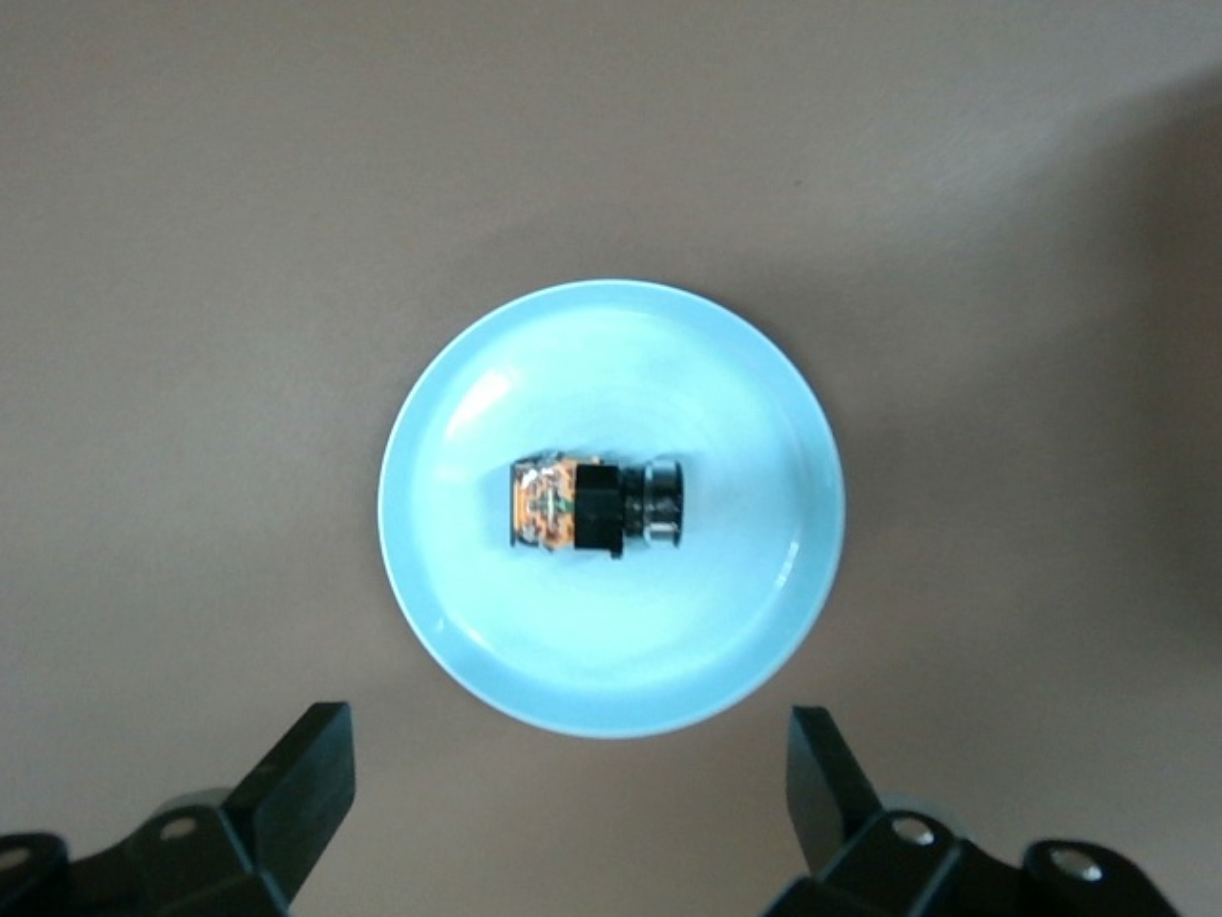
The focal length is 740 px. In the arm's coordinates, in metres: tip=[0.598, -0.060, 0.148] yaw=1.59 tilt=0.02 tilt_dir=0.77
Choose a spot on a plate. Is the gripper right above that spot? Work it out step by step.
Plate: pixel (611, 650)
Going straight down, the gripper lands at: (587, 577)
Gap right in the image ≈ 0.009 m
Gap up in the image ≈ -0.033 m
Image right, in the arm's axes = (cos(yaw), sin(yaw)) = (cos(1.59), sin(1.59)) = (-0.019, 1.000)
Image up, in the arm's axes = (-sin(yaw), cos(yaw)) = (-1.000, -0.019)
Move = gap right * image right + gap up * image up = 0.009 * (-0.019, 1.000) + (-0.033) * (-1.000, -0.019) = (0.033, 0.010) m
Target = tip + move = (0.598, -0.060) + (0.033, 0.010) = (0.631, -0.050) m
Length of the move = sqrt(0.033^2 + 0.010^2) = 0.034 m
Lined up (within 0.02 m)? 0.034 >= 0.02, so no
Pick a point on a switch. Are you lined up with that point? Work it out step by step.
Switch: pixel (592, 505)
Going straight down, the gripper lands at: (587, 577)
Gap right in the image ≈ 0.004 m
Gap up in the image ≈ 0.034 m
Image right, in the arm's axes = (cos(yaw), sin(yaw)) = (cos(1.59), sin(1.59)) = (-0.019, 1.000)
Image up, in the arm's axes = (-sin(yaw), cos(yaw)) = (-1.000, -0.019)
Move = gap right * image right + gap up * image up = 0.004 * (-0.019, 1.000) + 0.034 * (-1.000, -0.019) = (-0.034, 0.003) m
Target = tip + move = (0.598, -0.060) + (-0.034, 0.003) = (0.564, -0.057) m
Length of the move = sqrt((-0.034)^2 + 0.003^2) = 0.034 m
Lined up (within 0.02 m)? 0.034 >= 0.02, so no
